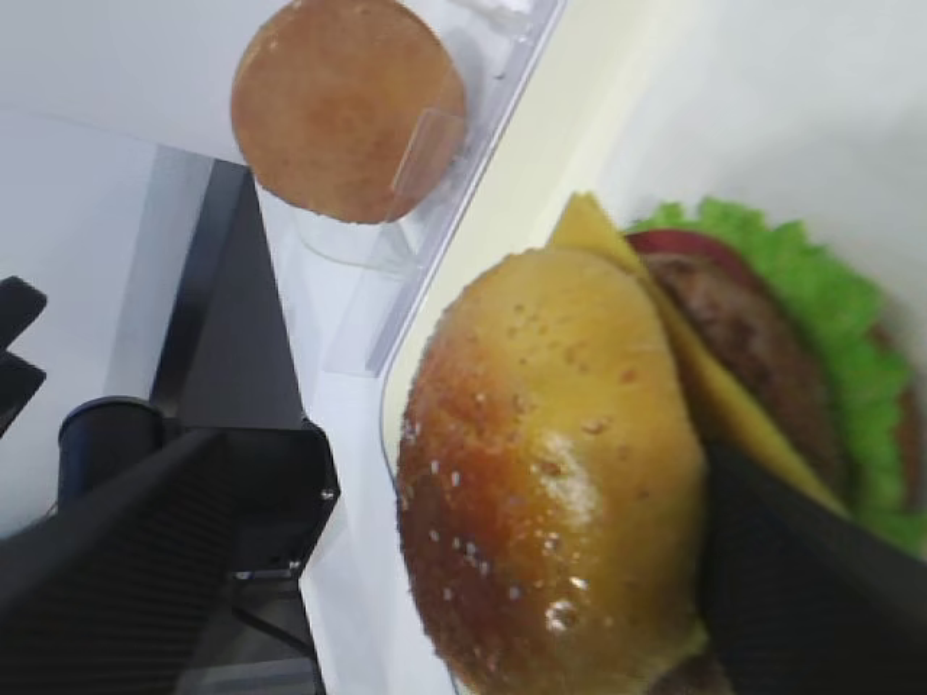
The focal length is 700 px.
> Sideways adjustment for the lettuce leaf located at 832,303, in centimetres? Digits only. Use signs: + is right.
+6.8
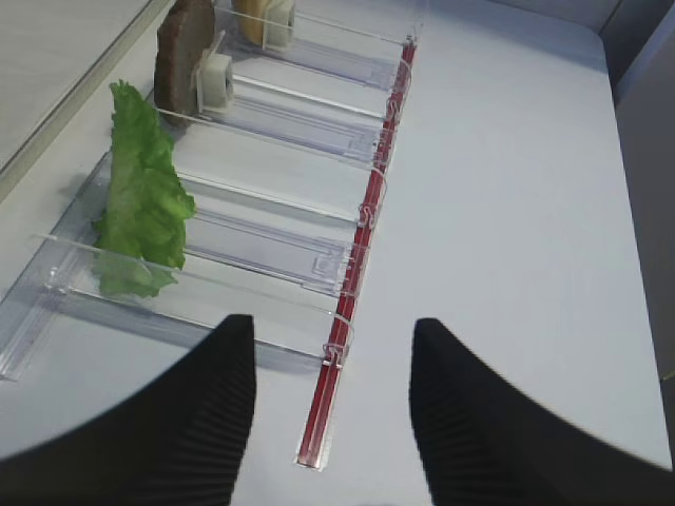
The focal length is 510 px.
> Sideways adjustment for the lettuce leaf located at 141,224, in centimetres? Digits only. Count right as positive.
-10.2
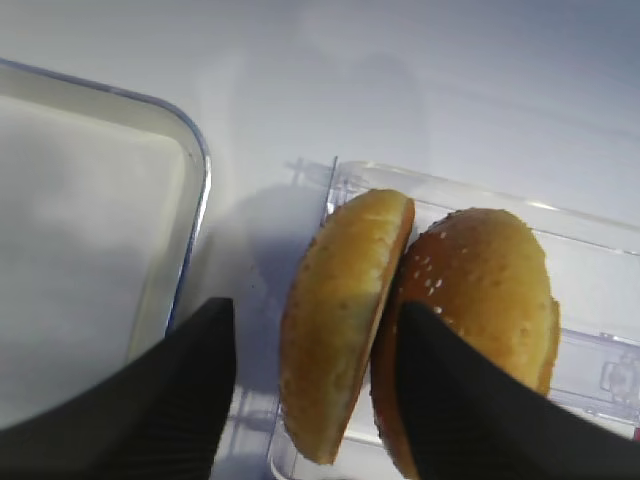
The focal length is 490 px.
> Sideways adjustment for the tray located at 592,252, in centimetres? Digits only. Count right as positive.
+13.0
